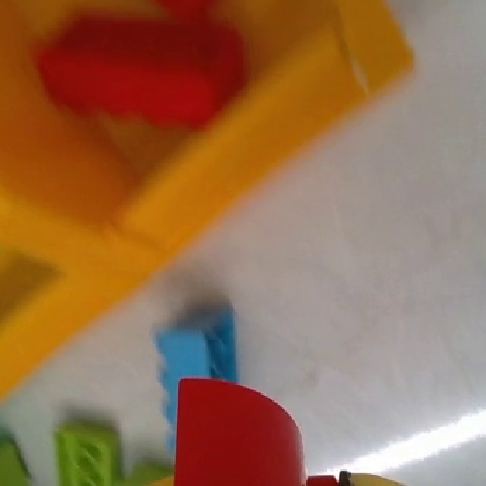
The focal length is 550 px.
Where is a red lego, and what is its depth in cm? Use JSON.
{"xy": [158, 70], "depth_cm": 17.8}
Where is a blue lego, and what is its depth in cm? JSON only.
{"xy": [198, 344], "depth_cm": 21.2}
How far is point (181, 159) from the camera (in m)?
0.176
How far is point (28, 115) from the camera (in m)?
0.189
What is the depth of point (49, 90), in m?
0.197
